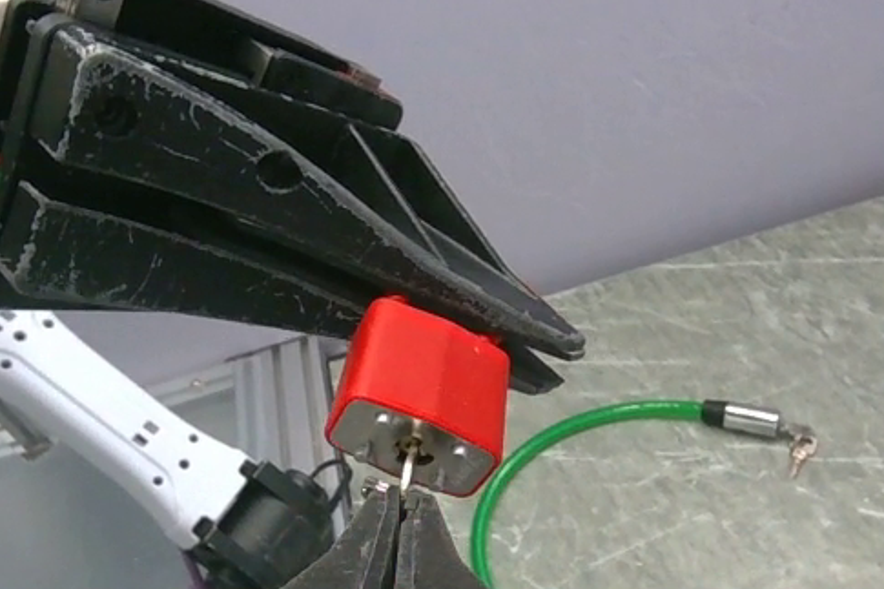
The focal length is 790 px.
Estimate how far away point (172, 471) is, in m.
0.481
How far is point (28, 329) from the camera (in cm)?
46.8
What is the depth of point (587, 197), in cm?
74.8
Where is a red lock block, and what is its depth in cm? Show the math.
Position in the image: (427, 374)
Edges: (345, 364), (504, 434)
Span in pixels = √((504 − 345)² + (434 − 364)²) = 174 px
True span ≈ 3.3 cm
Depth = focal length × true span / span in pixels = 790 × 3.3 / 174 = 15.0 cm
